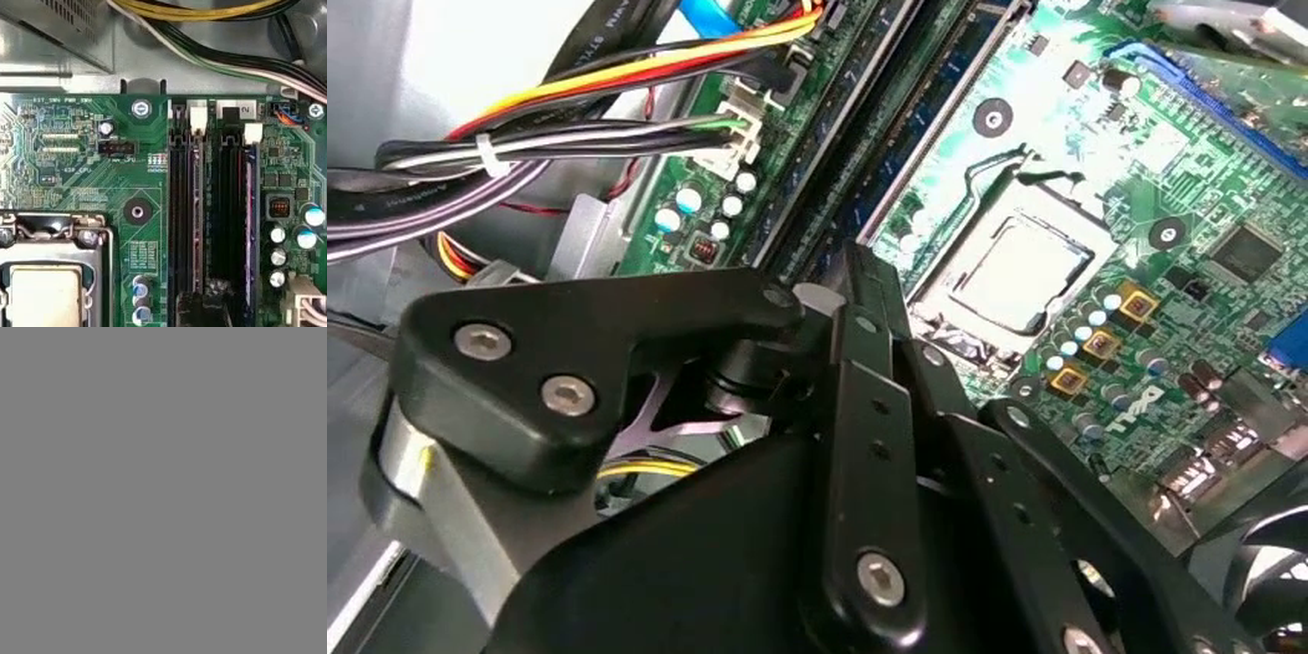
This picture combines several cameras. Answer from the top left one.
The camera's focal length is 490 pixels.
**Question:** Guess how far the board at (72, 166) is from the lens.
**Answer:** Around 20.9 cm.

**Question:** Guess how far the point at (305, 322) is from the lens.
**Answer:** Around 18.7 cm.

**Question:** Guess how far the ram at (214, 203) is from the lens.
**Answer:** Around 20.0 cm.

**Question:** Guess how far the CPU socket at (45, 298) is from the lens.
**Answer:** Around 20.9 cm.

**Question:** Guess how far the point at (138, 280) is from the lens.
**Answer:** Around 21.1 cm.

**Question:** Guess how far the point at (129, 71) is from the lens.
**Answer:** Around 21.4 cm.

